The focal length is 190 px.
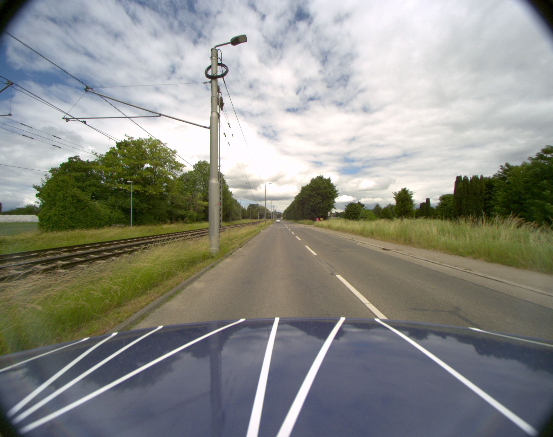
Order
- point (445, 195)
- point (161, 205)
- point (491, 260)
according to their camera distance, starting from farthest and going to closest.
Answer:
1. point (161, 205)
2. point (445, 195)
3. point (491, 260)

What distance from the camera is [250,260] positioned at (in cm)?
814

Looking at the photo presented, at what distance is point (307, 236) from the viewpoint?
18.1 m

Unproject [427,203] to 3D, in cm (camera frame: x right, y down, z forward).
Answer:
(2526, -282, 3266)

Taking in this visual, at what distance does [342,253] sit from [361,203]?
45.1 meters

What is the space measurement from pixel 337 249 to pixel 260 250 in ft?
13.4

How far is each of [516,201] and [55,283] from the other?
69.9ft

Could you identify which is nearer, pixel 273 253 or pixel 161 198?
pixel 273 253

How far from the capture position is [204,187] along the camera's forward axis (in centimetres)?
5417

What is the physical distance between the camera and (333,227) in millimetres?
25721

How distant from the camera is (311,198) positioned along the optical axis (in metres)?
52.8

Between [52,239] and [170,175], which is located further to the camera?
[170,175]

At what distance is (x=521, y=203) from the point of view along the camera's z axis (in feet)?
34.3

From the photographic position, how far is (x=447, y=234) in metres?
10.8

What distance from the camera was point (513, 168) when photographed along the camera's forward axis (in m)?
12.5

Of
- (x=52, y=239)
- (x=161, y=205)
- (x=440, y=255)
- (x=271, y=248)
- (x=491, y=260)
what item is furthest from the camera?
(x=161, y=205)

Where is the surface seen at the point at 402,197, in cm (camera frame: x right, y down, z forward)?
(1499, -278, 2328)

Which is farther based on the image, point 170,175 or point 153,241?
point 170,175

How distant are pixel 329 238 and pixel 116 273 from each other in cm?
1449

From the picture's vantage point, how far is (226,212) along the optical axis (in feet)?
211

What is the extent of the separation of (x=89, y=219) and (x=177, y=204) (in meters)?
22.3

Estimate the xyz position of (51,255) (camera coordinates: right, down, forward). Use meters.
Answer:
(-10.38, 1.60, 8.92)

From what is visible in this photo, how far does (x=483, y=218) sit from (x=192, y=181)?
56.5 meters
